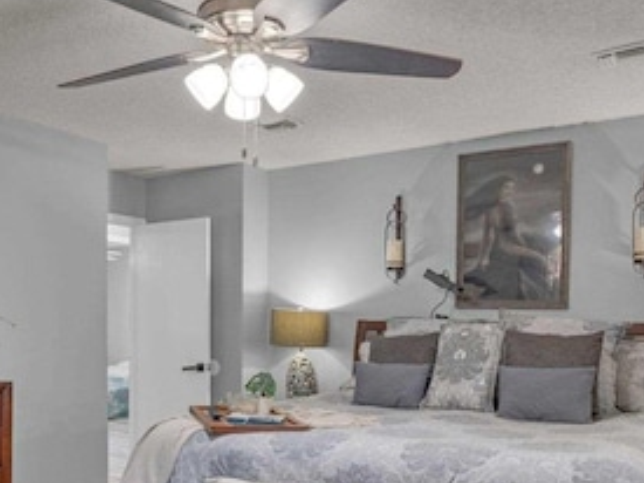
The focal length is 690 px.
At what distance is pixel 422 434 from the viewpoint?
262 cm

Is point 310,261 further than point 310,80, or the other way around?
point 310,261

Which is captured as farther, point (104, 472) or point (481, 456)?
point (104, 472)

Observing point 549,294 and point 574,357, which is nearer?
point 574,357

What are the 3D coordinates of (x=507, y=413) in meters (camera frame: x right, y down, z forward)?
(0.90, 0.85, 3.31)

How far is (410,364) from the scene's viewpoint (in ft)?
12.5

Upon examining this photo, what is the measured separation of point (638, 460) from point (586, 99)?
2.25 m

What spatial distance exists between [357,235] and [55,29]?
270cm

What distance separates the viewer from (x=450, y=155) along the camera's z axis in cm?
477

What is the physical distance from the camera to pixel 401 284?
4866 millimetres

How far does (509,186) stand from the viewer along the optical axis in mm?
4535

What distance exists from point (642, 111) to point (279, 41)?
2.65m

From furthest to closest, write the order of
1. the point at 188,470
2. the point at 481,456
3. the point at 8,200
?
the point at 8,200 > the point at 188,470 > the point at 481,456

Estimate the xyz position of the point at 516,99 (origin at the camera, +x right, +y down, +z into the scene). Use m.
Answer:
(1.04, -0.74, 3.88)

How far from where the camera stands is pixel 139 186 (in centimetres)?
576

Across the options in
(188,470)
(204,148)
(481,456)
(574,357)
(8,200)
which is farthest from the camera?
(204,148)

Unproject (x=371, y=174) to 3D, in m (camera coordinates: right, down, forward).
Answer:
(0.35, -0.46, 5.10)

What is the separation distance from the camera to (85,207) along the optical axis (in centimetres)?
458

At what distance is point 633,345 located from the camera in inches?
145

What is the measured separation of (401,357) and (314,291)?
148 cm

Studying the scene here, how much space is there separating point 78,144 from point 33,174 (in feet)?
1.37

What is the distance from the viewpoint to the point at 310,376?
492 centimetres

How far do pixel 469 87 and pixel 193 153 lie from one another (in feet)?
7.09
